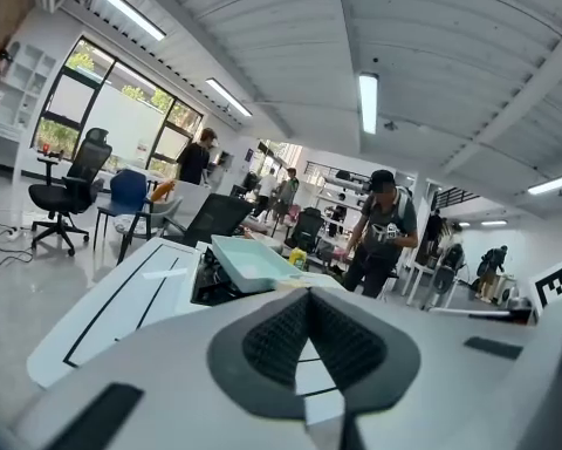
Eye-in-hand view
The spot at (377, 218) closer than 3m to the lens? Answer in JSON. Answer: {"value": true}
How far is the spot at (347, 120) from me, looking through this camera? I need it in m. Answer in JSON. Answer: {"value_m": 2.651}
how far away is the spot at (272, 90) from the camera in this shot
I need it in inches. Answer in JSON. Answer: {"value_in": 102.9}
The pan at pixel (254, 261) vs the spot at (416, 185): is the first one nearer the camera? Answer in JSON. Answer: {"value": true}
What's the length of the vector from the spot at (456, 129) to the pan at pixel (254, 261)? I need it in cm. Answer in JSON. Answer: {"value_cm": 306.7}
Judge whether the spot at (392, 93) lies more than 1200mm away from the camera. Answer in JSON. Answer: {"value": true}
